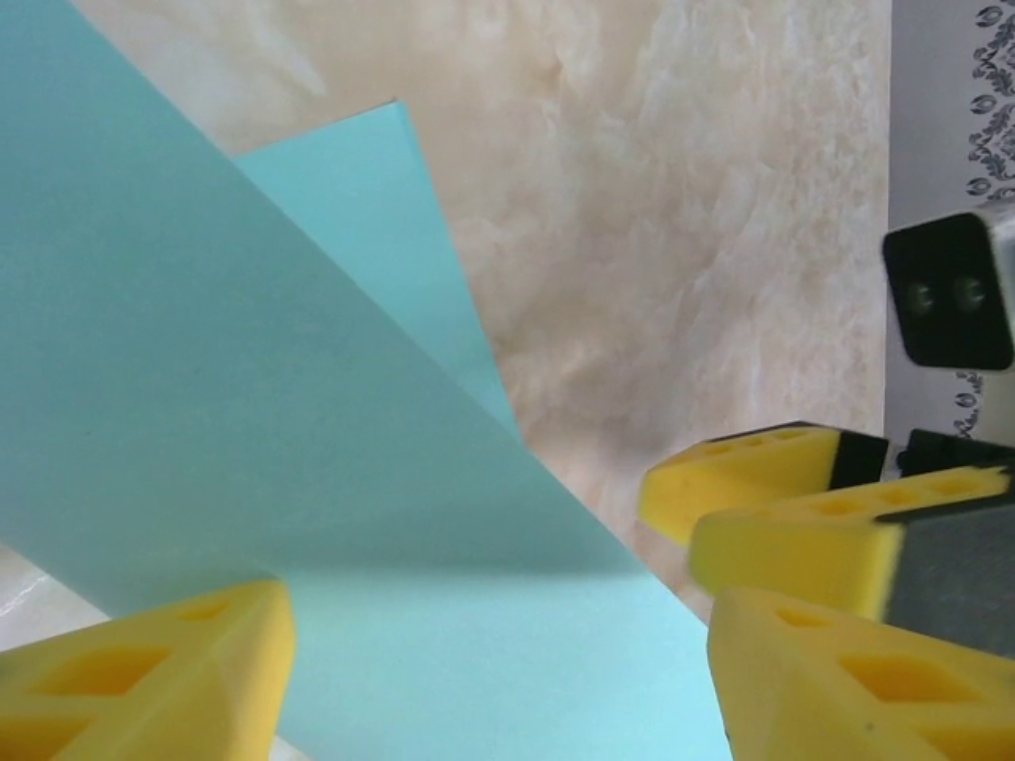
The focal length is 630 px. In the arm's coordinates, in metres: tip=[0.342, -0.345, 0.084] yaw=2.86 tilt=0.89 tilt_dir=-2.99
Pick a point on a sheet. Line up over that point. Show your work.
Sheet: pixel (238, 398)
Going straight down, the gripper lands at: (472, 600)
Error right in the picture ~ -0.031 m
Error up in the picture ~ 0.034 m
Picture right, in the arm's axes = (cos(yaw), sin(yaw)) = (cos(2.86), sin(2.86)) = (-0.961, 0.278)
Picture up, in the arm's axes = (-sin(yaw), cos(yaw)) = (-0.278, -0.961)
Move = error right * picture right + error up * picture up = -0.031 * (-0.961, 0.278) + 0.034 * (-0.278, -0.961) = (0.020, -0.041) m
Goal = tip + move = (0.342, -0.345) + (0.020, -0.041) = (0.362, -0.386) m
Length of the move = sqrt(0.020**2 + (-0.041)**2) = 0.046 m
Lined up already (within 0.02 m)? 0.046 >= 0.02, so no
